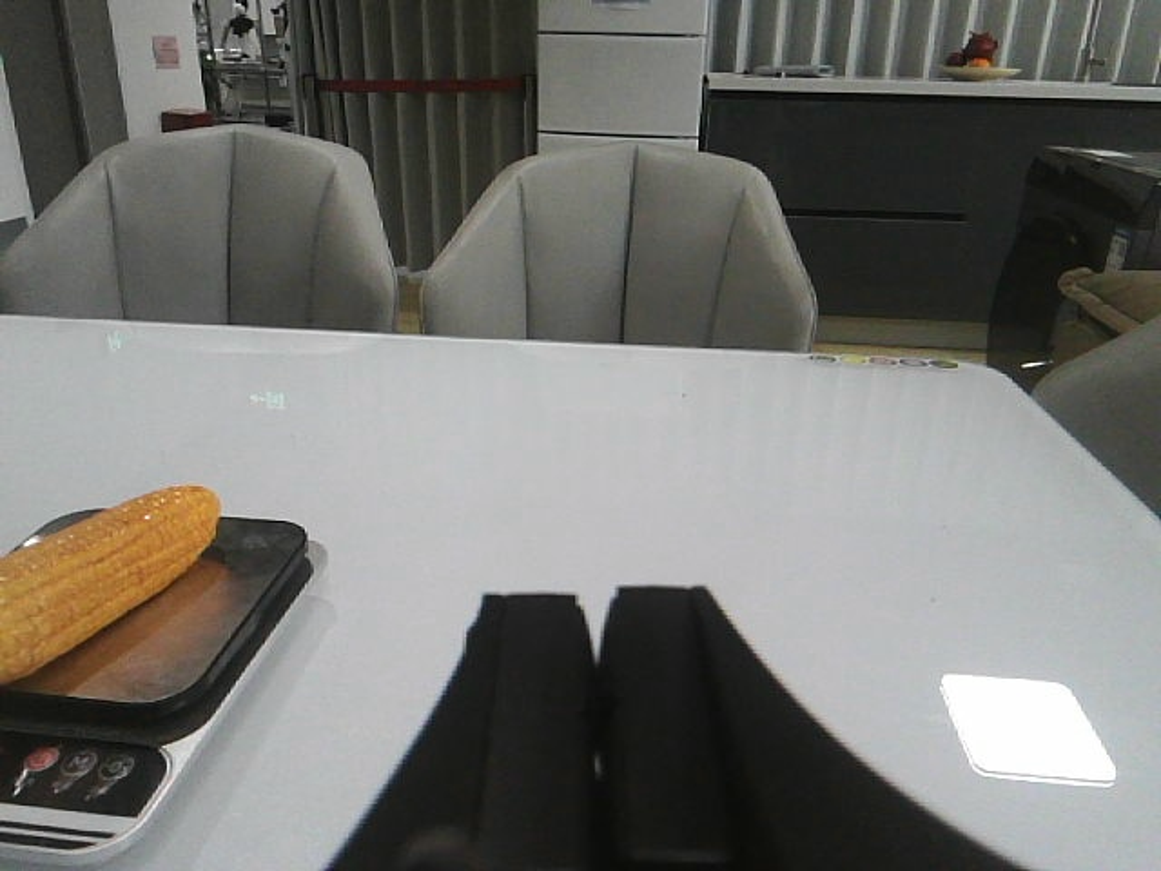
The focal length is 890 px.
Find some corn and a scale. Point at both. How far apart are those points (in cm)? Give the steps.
Corn: at (66, 585), depth ≈ 35.5 cm
Scale: at (102, 730), depth ≈ 34.4 cm
Difference across the image ≈ 5.7 cm
Depth difference = 35.5 - 34.4 = 1.1 cm
Total distance = √(difference across the image² + depth difference²) = √(5.7² + 1.1²) = 5.8 cm
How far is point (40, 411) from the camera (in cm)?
70.8
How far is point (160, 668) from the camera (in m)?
0.360
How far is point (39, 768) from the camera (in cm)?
32.7
